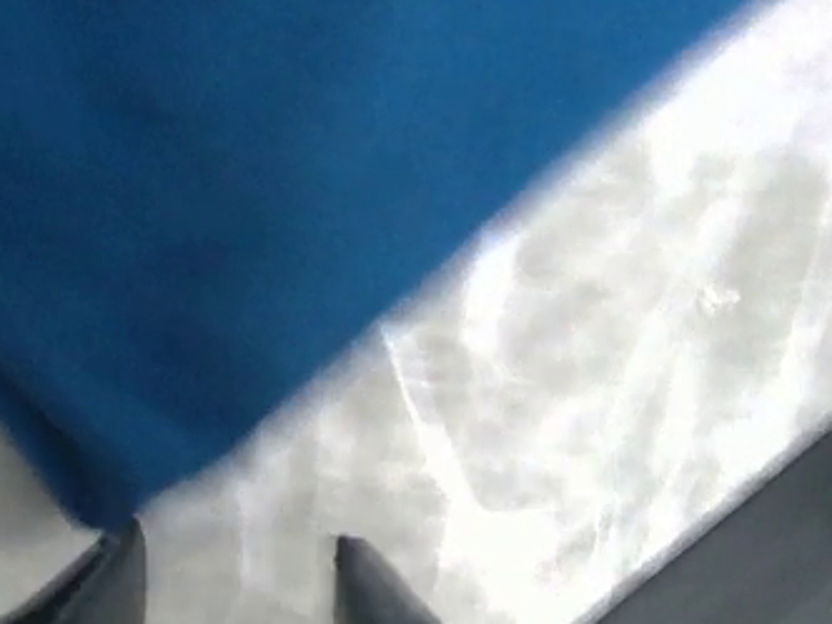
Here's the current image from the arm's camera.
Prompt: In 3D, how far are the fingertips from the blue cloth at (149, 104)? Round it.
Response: 7 cm

